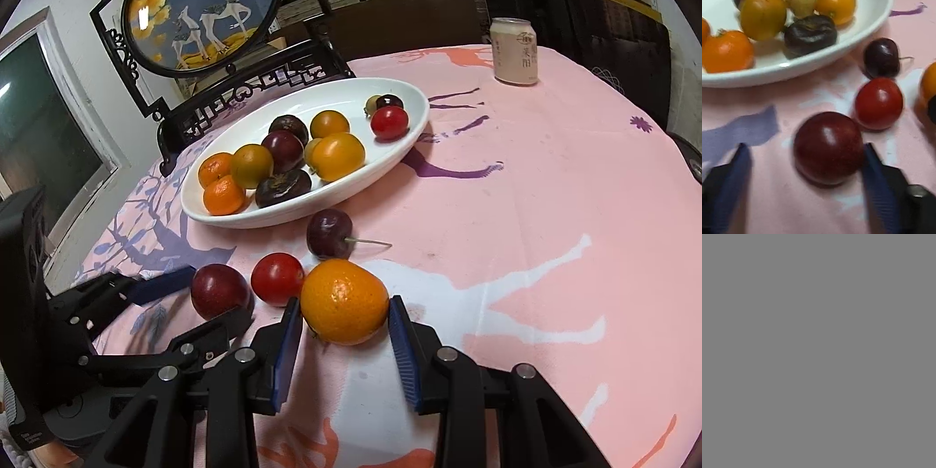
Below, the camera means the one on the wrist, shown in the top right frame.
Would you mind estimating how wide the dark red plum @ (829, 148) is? The real-world width of the dark red plum @ (829, 148) is close to 3.4 cm.
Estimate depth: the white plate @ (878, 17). The white plate @ (878, 17) is at a depth of 16.0 cm.
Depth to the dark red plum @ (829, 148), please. The z-distance from the camera to the dark red plum @ (829, 148) is 9.8 cm.
